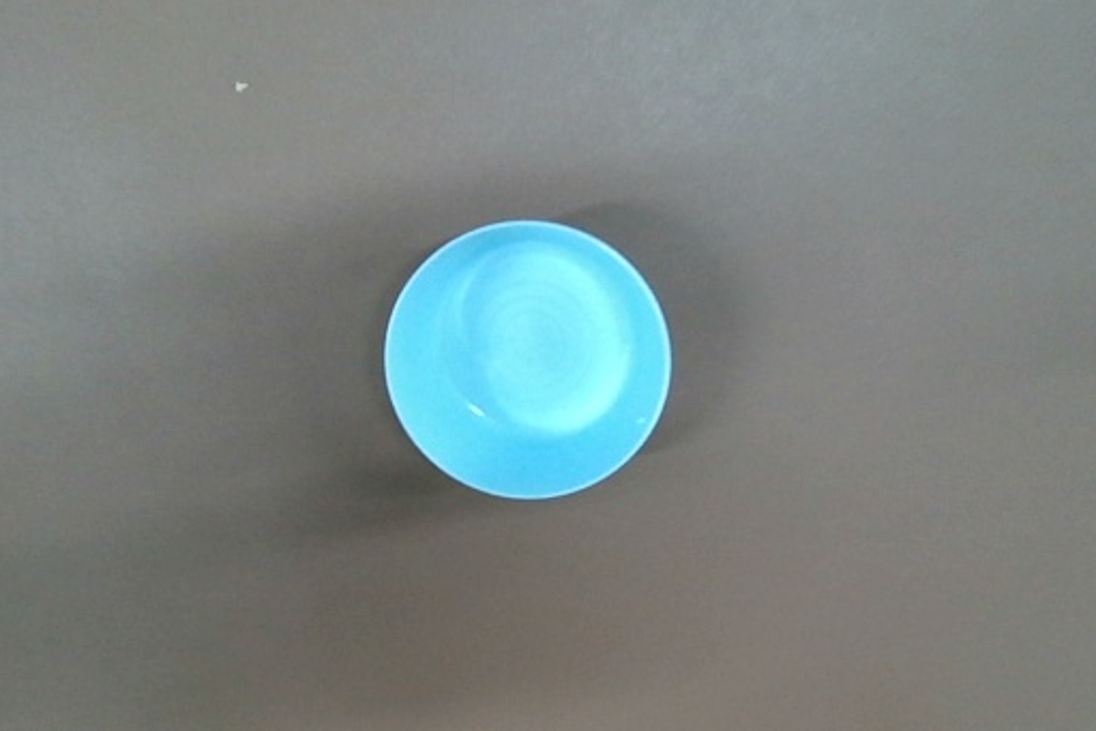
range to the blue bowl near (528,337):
15.3 inches
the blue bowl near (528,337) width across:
4.8 inches
